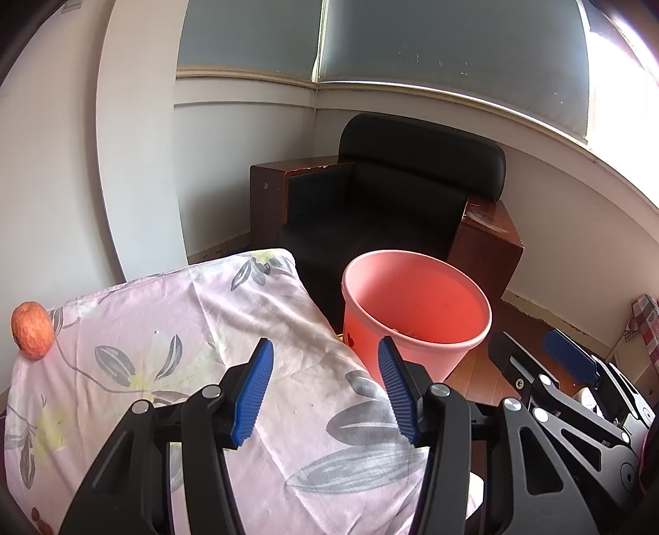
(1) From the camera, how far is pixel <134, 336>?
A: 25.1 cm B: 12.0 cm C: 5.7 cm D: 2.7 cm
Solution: A: 25.1 cm
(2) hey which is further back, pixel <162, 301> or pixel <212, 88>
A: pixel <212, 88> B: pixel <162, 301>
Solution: A: pixel <212, 88>
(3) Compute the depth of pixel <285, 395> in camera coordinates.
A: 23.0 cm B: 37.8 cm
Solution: A: 23.0 cm
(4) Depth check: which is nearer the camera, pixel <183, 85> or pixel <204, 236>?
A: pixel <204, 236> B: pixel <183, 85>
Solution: B: pixel <183, 85>
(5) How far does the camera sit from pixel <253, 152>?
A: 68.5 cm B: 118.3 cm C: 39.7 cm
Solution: B: 118.3 cm
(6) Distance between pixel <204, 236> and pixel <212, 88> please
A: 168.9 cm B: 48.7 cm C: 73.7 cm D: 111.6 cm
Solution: C: 73.7 cm
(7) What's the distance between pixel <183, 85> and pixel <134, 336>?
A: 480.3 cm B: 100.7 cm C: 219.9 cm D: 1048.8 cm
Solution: B: 100.7 cm
